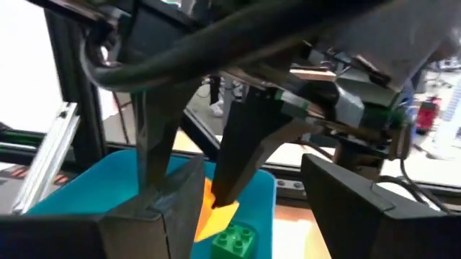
To center on the yellow block, the arm must translate left.
Only counting the approach direction, the yellow block is forward of the fingertip plane by 1.1 centimeters.
Seen from the wrist camera, the yellow block sits off the gripper axis vertically, at 3.9 centimeters down.
